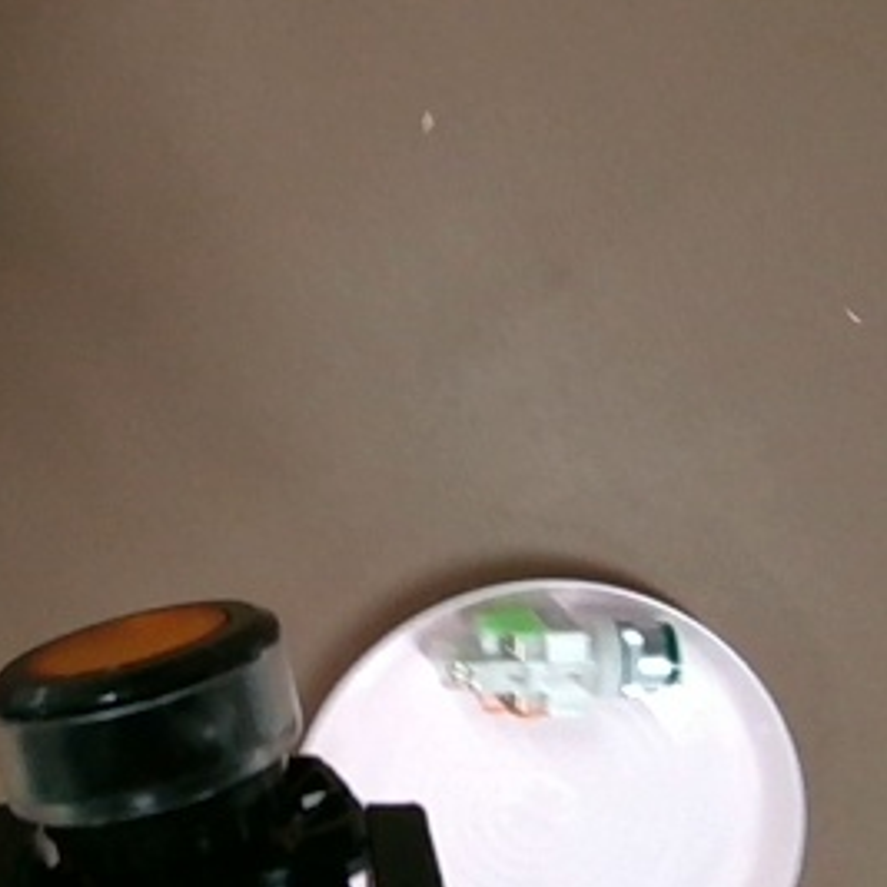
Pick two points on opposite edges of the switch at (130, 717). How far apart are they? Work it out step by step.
Physical size ≈ 3.5 cm
Opposite edges: (4, 753), (292, 673)
Apparent size = √((292 − 4)² + (753 − 673)²) = 299 px
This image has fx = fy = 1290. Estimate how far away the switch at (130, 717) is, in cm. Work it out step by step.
Distance from the camera = focal length × physical size / apparent size = 1290 × 3.5 / 299 = 15.1 cm
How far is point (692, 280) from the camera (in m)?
0.454
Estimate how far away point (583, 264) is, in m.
0.453
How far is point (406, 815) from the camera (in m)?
0.153
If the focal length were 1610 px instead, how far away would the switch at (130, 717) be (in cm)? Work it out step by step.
Distance from the camera = focal length × physical size / apparent size = 1610 × 3.5 / 299 = 18.8 cm
